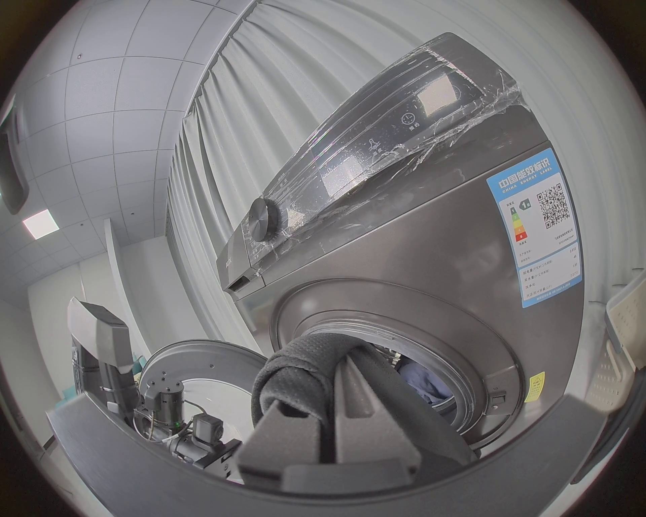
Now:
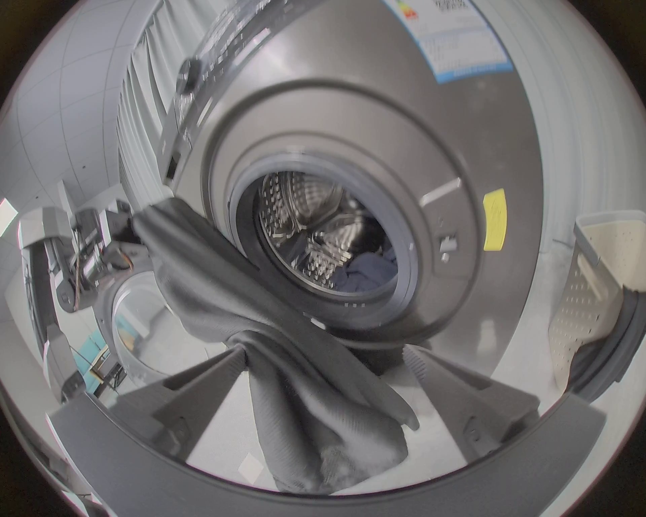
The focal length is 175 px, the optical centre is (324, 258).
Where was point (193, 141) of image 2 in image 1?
[267, 281]
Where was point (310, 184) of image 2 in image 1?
hidden
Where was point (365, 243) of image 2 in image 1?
hidden
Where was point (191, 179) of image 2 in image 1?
[258, 304]
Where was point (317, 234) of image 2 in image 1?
hidden
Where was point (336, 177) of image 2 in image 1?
[417, 359]
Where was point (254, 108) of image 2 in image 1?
[341, 286]
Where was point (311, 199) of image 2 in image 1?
hidden
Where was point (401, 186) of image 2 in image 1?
[469, 368]
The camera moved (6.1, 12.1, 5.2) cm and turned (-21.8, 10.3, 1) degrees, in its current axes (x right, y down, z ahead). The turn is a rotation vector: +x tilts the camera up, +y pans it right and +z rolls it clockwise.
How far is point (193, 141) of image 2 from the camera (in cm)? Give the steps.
Same point in image 1: (267, 281)
Lens distortion: too large to triangulate
Depth ≈ 20.4 cm
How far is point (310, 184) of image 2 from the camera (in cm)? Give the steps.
Same point in image 1: hidden, so can't triangulate
Depth ≈ 51.4 cm
